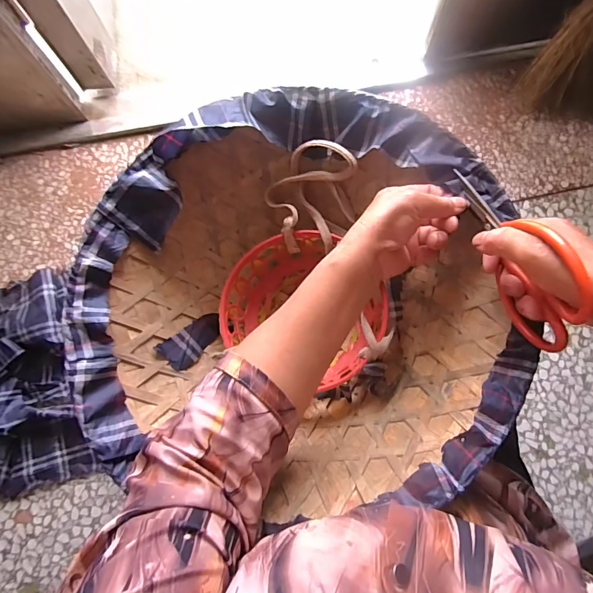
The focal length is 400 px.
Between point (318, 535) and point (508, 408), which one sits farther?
point (508, 408)

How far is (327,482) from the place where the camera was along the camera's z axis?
357 mm

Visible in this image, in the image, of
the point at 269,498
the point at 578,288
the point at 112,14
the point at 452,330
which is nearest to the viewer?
the point at 578,288

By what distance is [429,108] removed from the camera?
0.923 meters

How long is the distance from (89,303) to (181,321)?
90mm

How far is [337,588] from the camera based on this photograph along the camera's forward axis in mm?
213

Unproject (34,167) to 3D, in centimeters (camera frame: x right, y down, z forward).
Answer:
(-57.8, -28.7, 94.3)

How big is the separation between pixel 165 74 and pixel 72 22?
25.1 cm

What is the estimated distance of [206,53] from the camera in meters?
1.116

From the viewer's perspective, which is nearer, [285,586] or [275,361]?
[285,586]

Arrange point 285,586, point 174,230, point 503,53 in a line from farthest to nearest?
point 503,53 > point 174,230 > point 285,586

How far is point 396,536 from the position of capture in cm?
23.1

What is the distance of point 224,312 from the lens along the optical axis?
44.4 centimetres

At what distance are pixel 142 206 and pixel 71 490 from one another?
2.137 ft

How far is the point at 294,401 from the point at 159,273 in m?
0.219

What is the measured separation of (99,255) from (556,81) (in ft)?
3.250

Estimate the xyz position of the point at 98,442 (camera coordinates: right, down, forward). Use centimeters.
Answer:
(-16.9, 12.6, 35.6)

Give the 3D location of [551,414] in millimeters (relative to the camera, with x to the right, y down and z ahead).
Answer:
(523, 242, 768)

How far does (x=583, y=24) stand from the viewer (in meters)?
0.759

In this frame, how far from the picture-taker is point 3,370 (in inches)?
30.83

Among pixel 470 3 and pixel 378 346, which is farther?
pixel 470 3

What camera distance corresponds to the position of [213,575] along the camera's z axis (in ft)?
0.760

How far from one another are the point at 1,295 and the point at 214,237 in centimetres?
60.8
